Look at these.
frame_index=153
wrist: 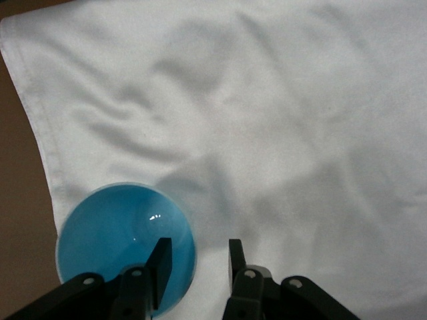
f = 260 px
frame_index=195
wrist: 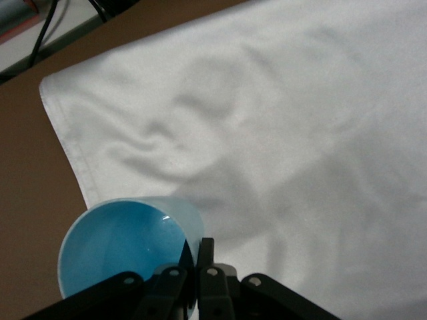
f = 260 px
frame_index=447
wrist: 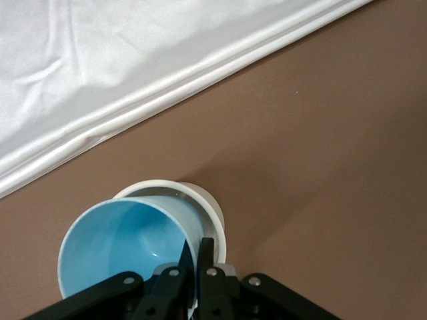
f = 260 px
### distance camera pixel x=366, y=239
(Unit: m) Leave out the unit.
0.247

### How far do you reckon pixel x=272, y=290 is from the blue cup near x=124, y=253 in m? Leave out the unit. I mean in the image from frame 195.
0.116

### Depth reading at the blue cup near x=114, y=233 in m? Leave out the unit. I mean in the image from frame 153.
0.195

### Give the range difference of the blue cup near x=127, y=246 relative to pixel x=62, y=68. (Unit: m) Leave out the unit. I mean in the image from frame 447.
-0.085

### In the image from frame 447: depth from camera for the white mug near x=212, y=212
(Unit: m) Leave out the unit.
0.180

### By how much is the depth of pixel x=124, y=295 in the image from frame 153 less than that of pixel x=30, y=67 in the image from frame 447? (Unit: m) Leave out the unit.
0.184

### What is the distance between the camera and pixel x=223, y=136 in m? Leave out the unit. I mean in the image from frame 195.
0.248

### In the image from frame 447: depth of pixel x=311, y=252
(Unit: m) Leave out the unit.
0.250

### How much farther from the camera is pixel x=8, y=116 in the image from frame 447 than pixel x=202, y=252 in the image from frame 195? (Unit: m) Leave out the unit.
0.136

